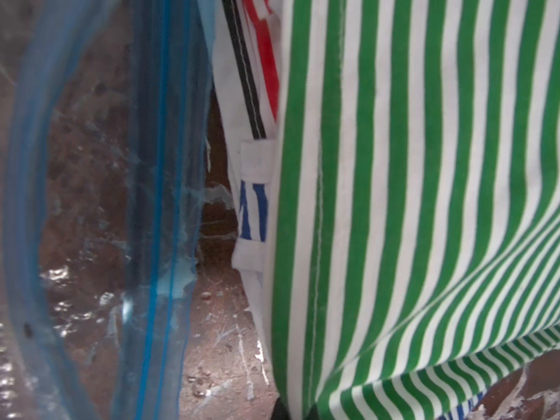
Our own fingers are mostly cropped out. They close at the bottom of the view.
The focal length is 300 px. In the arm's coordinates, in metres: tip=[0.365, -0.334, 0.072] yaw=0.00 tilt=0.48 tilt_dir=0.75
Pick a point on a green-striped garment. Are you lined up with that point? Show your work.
Green-striped garment: pixel (505, 165)
Going straight down, the gripper lands at: (252, 333)
Gap right in the image ~ 0.079 m
Gap up in the image ~ 0.072 m
Image right, in the arm's axes = (cos(yaw), sin(yaw)) = (cos(0.00), sin(0.00)) = (1.000, 0.000)
Image up, in the arm's axes = (-sin(yaw), cos(yaw)) = (0.000, 1.000)
Move = gap right * image right + gap up * image up = 0.079 * (1.000, 0.000) + 0.072 * (0.000, 1.000) = (0.079, 0.072) m
Goal = tip + move = (0.365, -0.334) + (0.079, 0.072) = (0.444, -0.262) m
Length of the move = sqrt(0.079**2 + 0.072**2) = 0.107 m
Lined up (within 0.02 m)? 0.107 >= 0.02, so no
